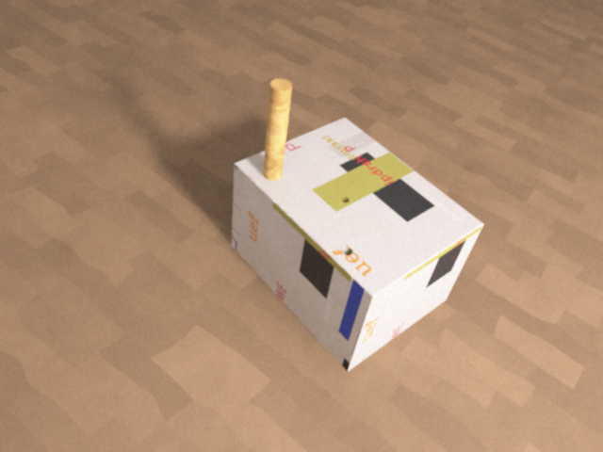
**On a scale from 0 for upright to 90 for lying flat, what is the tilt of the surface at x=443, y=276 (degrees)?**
around 0 deg

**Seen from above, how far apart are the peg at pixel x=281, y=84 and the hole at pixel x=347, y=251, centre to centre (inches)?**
around 2.4 inches

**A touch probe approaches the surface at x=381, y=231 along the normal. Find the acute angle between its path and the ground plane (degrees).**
around 90 deg

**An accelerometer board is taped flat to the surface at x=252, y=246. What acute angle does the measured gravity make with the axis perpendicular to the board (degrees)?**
around 90 deg

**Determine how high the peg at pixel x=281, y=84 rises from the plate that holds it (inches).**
around 2.1 inches

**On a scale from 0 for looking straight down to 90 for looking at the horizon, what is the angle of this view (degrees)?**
around 44 deg

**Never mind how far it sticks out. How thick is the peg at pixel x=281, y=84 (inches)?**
around 0.4 inches

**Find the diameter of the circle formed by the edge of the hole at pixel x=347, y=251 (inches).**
around 0.2 inches

